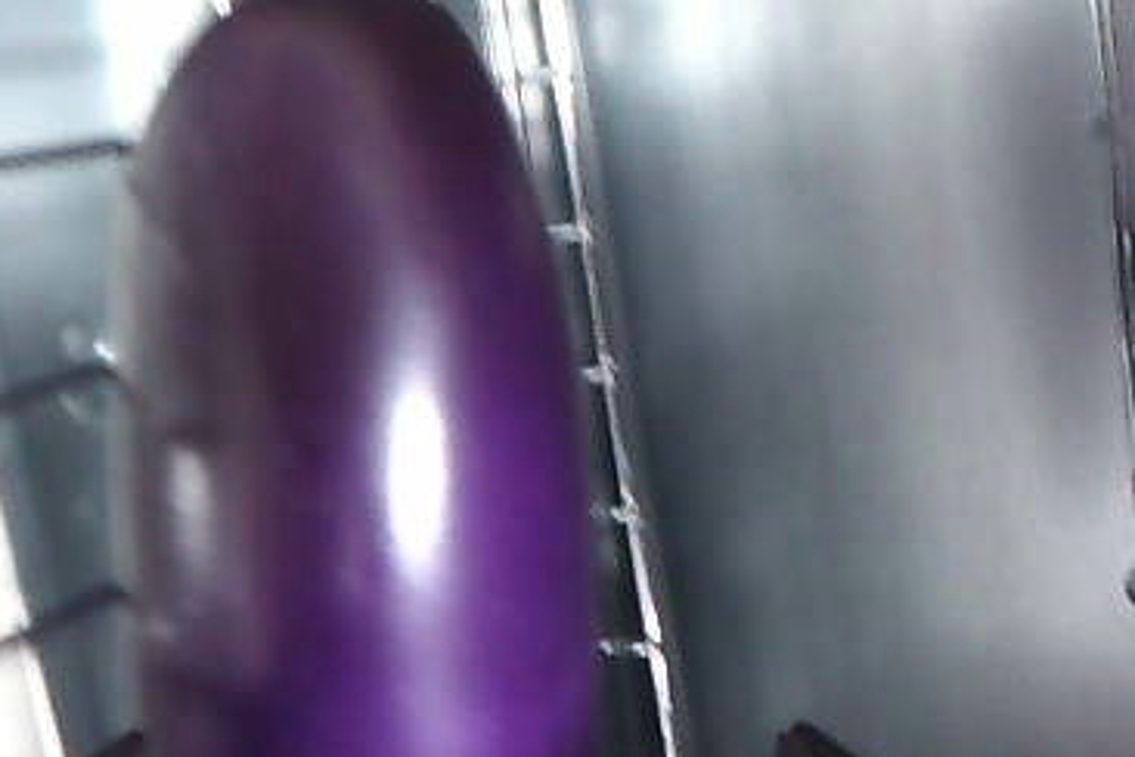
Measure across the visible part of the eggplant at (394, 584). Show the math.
Real span ≈ 4.0 cm
Edges: (137, 599), (592, 573)
Span in the image = sqrt((592 - 137)^2 + (599 - 573)^2) = 456 px
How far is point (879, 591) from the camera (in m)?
0.28
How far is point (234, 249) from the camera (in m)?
0.11
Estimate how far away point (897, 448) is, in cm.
27.3
